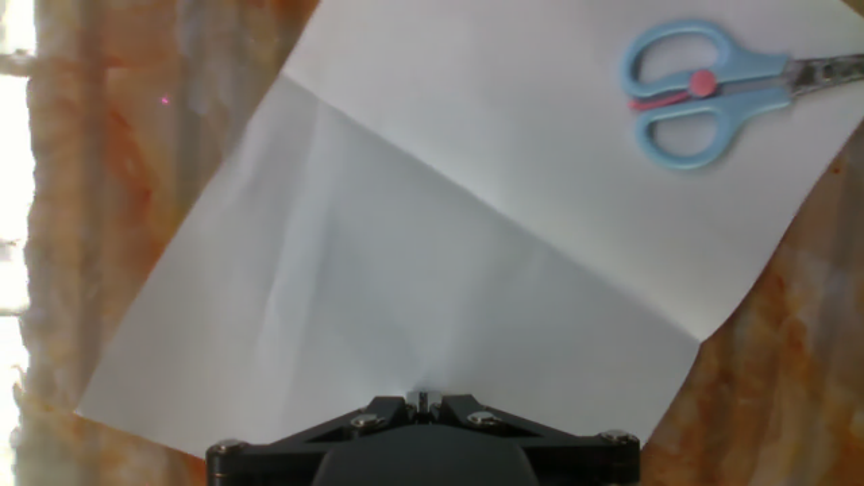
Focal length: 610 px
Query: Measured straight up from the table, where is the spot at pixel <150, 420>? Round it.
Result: 0.00 m.
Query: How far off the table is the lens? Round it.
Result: 0.26 m.
